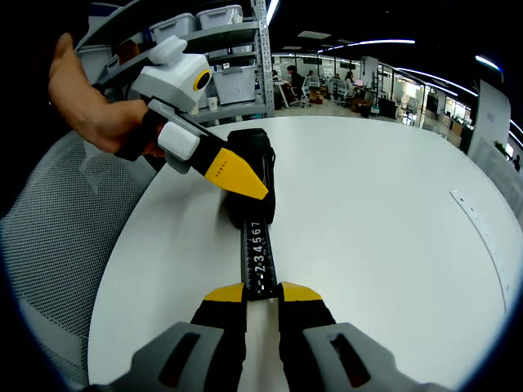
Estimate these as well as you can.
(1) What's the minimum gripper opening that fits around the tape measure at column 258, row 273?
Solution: 0.025 m
